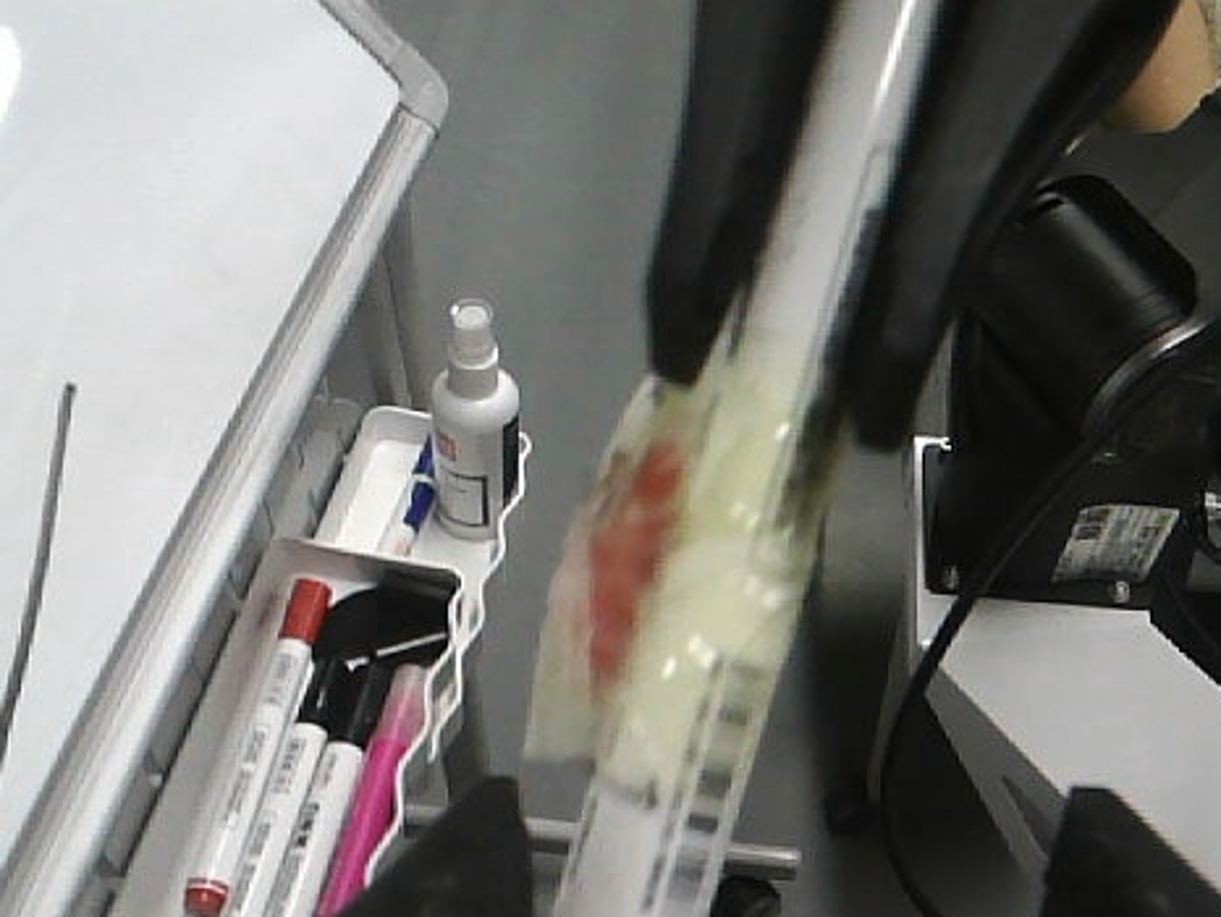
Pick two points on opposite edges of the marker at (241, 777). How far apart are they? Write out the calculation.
Physical size ≈ 14.5 cm
Endpoints: (191, 912), (315, 581)
Size in the image = √((315 − 191)² + (912 − 581)²) = 353 px
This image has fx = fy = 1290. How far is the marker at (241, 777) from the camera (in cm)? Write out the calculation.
Depth = focal length × physical size ÷ size in the image = 1290 × 14.5 ÷ 353 = 53.0 cm
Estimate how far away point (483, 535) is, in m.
0.65
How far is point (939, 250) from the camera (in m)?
0.11
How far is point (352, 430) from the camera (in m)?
0.67
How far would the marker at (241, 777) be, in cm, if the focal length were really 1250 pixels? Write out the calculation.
Depth = focal length × physical size ÷ size in the image = 1250 × 14.5 ÷ 353 = 51.3 cm
